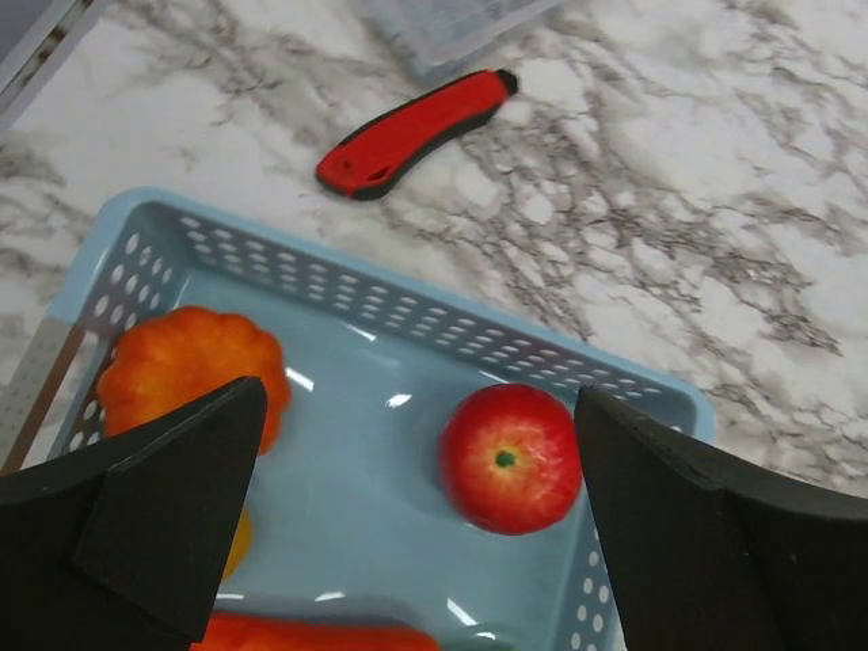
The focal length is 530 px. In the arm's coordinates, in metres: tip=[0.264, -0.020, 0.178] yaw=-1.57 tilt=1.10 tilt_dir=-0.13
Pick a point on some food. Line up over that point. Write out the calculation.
Food: at (510, 468)
Spot straight below the gripper: (355, 423)
Offset right in the image ≈ 0.064 m
Offset up in the image ≈ -0.023 m
Image right, in the arm's axes = (cos(yaw), sin(yaw)) = (cos(-1.57), sin(-1.57)) = (0.001, -1.000)
Image up, in the arm's axes = (-sin(yaw), cos(yaw)) = (1.000, 0.001)
Move = offset right × image right + offset up × image up = 0.064 × (0.001, -1.000) + (-0.023) × (1.000, 0.001) = (-0.023, -0.064) m
Goal = tip + move = (0.264, -0.020) + (-0.023, -0.064) = (0.241, -0.084) m
Distance to move = √((-0.023)² + (-0.064)²) = 0.068 m
Lined up already (within 0.02 m)? 0.068 ≥ 0.02, so no
